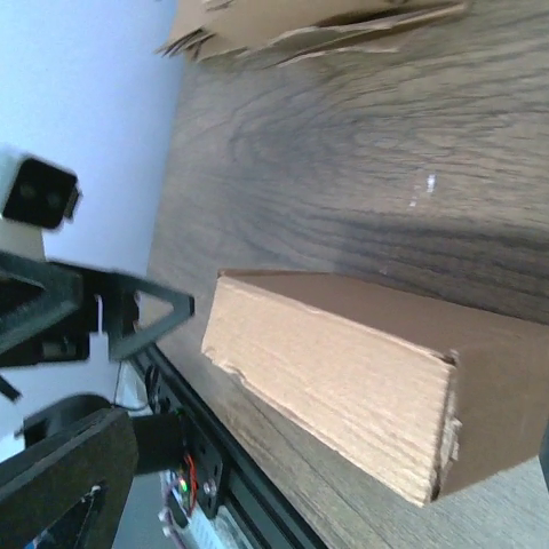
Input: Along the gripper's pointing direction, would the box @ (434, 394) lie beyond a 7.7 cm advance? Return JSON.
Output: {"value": false}
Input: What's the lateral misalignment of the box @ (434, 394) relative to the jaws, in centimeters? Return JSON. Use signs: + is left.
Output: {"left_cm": -3.1}
